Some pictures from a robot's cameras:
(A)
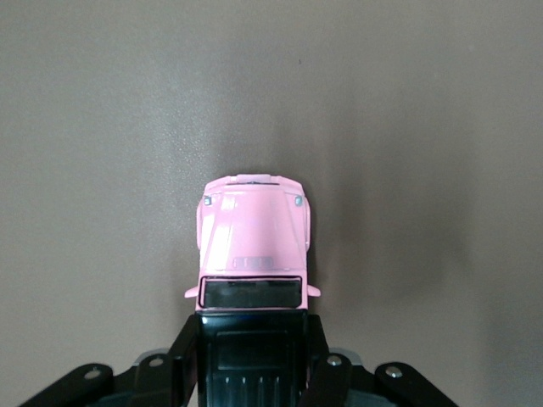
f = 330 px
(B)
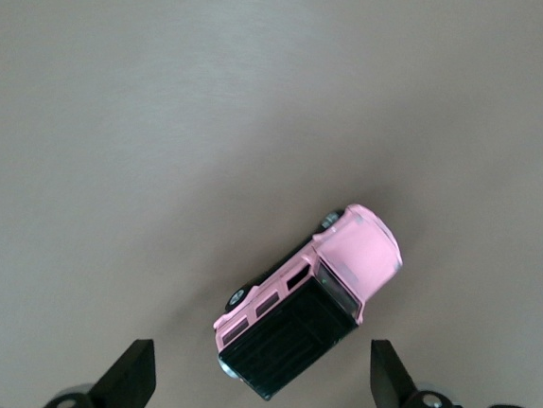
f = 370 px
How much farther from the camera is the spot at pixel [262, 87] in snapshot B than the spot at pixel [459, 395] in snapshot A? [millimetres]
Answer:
44 millimetres
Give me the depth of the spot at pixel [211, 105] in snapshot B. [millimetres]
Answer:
227 millimetres
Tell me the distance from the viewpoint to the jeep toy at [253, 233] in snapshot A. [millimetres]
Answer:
136 millimetres
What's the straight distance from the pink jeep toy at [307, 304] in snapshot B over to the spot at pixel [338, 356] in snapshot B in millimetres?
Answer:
90 millimetres
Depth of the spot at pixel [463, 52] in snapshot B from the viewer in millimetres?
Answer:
229 millimetres
